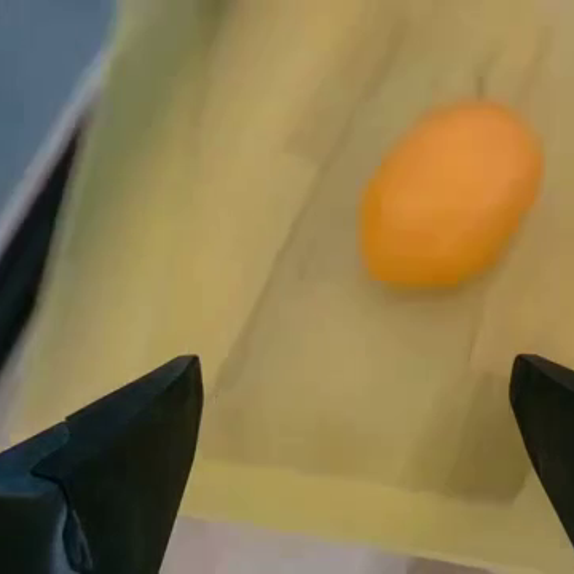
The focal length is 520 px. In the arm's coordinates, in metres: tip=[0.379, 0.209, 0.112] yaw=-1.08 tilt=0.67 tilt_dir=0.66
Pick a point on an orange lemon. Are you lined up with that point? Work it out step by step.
Orange lemon: pixel (452, 195)
Spot straight below the gripper: (372, 420)
Gap right in the image ≈ 0.031 m
Gap up in the image ≈ 0.072 m
Image right, in the arm's axes = (cos(yaw), sin(yaw)) = (cos(-1.08), sin(-1.08)) = (0.471, -0.882)
Image up, in the arm's axes = (-sin(yaw), cos(yaw)) = (0.882, 0.471)
Move = gap right · image right + gap up · image up = 0.031 · (0.471, -0.882) + 0.072 · (0.882, 0.471) = (0.078, 0.007) m
New position = tip + move = (0.379, 0.209) + (0.078, 0.007) = (0.457, 0.216) m
Distance to move = √(0.078² + 0.007²) = 0.078 m
Lined up (within 0.02 m)? 0.078 ≥ 0.02, so no
